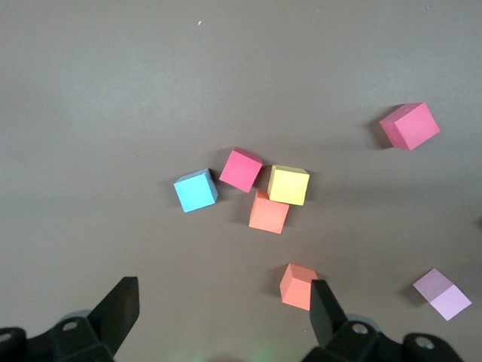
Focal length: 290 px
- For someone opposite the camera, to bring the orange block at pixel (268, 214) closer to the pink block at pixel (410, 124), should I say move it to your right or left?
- left
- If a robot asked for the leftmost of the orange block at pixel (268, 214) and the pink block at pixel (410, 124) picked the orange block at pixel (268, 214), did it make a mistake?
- no
